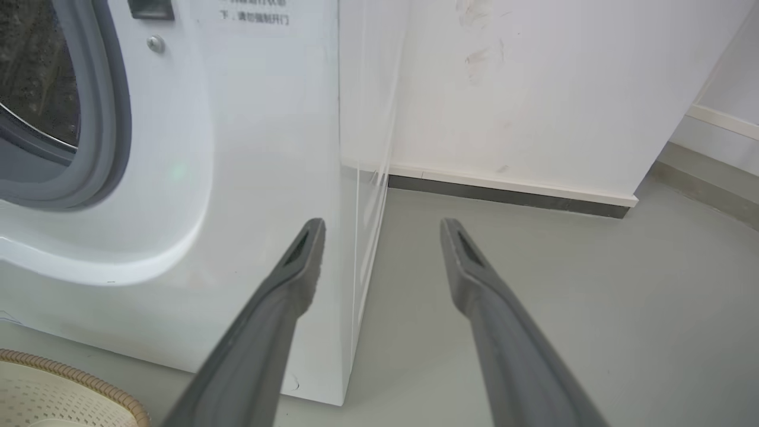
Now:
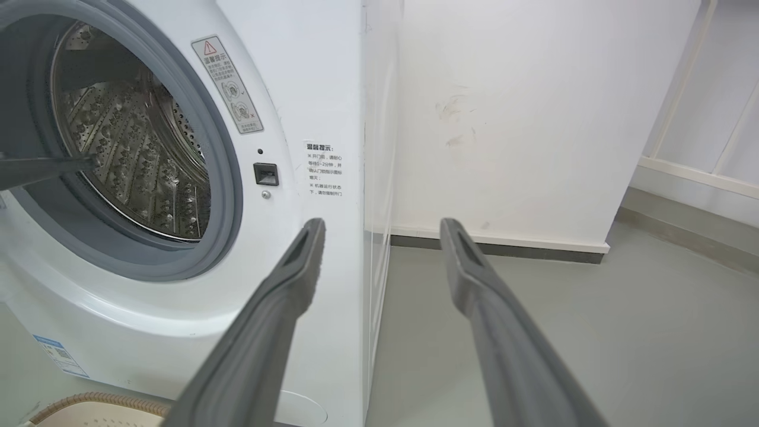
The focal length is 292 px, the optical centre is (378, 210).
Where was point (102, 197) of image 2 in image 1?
out of view
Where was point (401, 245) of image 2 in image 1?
[400, 187]
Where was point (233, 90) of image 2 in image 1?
out of view
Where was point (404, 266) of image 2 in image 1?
[402, 214]
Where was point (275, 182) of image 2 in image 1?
[166, 16]
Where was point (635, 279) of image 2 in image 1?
[661, 238]
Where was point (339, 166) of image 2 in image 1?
out of view
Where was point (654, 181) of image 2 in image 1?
[690, 132]
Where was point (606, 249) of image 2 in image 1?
[633, 202]
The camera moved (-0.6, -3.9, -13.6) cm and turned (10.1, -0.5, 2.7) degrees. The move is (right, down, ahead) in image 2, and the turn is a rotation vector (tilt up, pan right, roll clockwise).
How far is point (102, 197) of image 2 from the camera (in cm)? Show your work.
Match in image 1: out of view, so can't triangulate
Depth by eye: about 45.1 cm
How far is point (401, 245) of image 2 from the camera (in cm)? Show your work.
Match in image 1: (400, 187)
Lens distortion: small
Corrected for the turn = (400, 187) rotated by (-10.1, 0.5, -2.7) degrees = (403, 238)
Shift in y = 238 - 245 = -7 px, too small to triangulate
Depth by eye: about 103.3 cm
